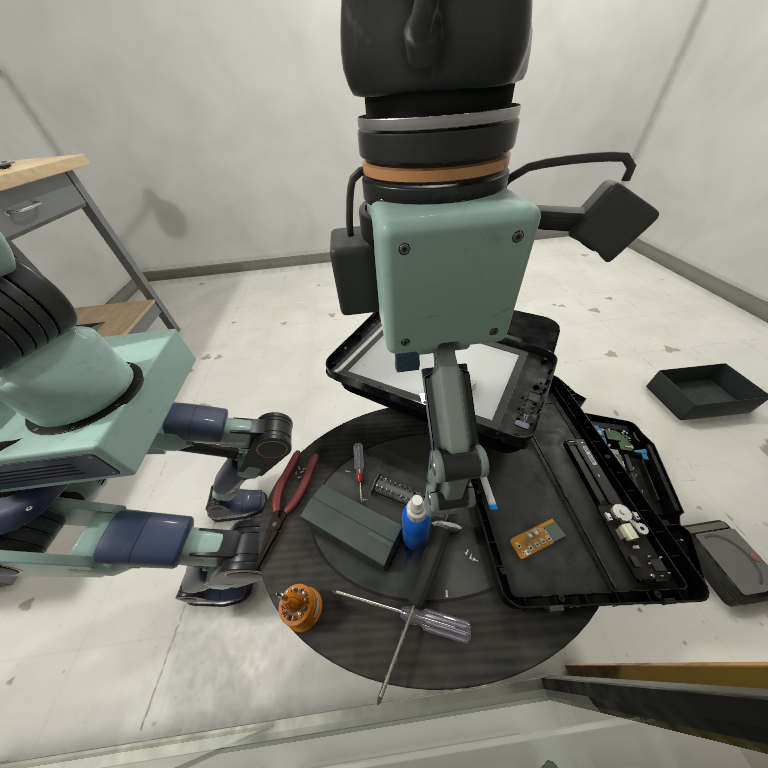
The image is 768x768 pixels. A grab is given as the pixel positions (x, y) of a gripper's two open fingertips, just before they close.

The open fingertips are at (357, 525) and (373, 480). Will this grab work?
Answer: No

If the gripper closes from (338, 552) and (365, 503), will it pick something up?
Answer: Yes

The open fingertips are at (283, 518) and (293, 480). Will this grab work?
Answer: No

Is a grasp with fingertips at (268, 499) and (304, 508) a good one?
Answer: Yes

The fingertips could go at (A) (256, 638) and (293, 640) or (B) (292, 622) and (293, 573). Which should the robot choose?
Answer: B

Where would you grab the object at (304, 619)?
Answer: [[273, 620], [298, 579]]

